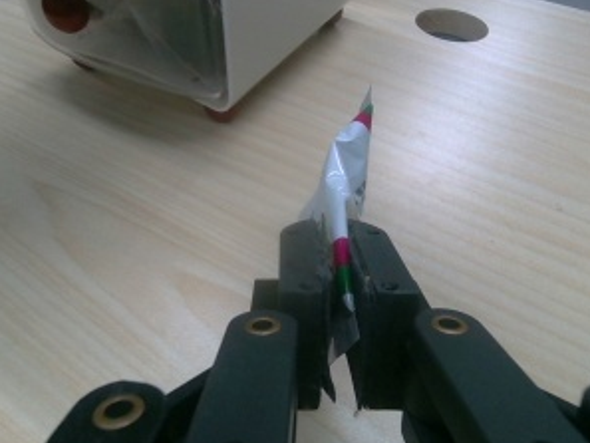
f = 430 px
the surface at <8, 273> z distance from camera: 16 cm
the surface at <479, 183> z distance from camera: 20 cm
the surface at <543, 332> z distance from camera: 15 cm
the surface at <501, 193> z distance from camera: 19 cm
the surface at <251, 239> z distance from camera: 17 cm
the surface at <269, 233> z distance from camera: 17 cm
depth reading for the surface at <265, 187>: 19 cm
